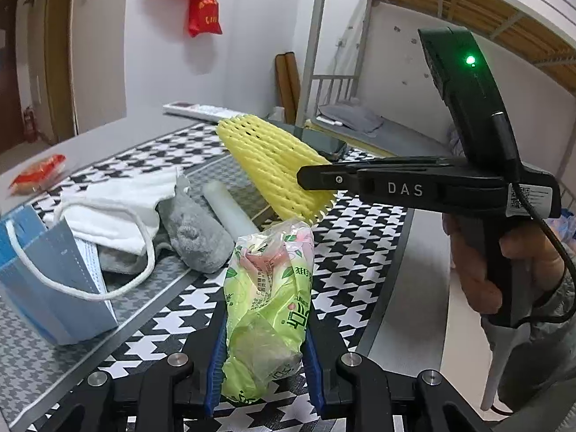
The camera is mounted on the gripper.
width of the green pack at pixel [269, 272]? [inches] 1.3 inches
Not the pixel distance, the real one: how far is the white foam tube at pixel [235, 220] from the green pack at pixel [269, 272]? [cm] 11.6 centimetres
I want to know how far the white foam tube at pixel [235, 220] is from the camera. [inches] 8.8 inches
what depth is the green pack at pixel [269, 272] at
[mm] 113 millimetres
